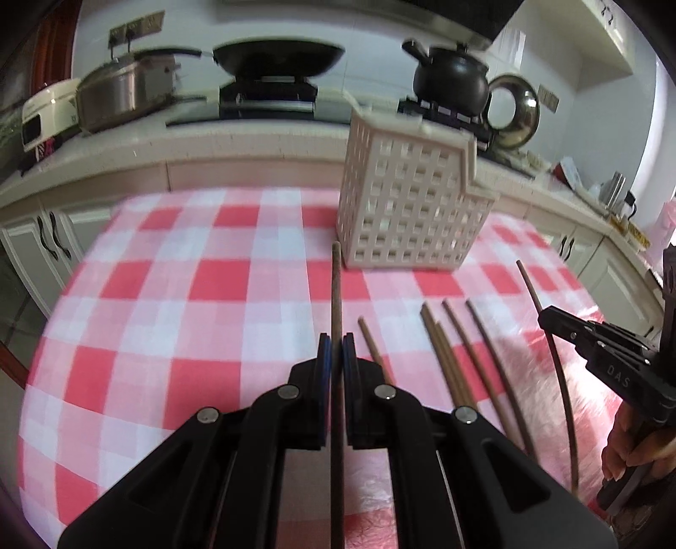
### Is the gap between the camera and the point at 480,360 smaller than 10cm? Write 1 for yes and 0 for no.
0

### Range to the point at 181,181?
It's about 34.0cm away.

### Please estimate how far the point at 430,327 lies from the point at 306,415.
17.5cm

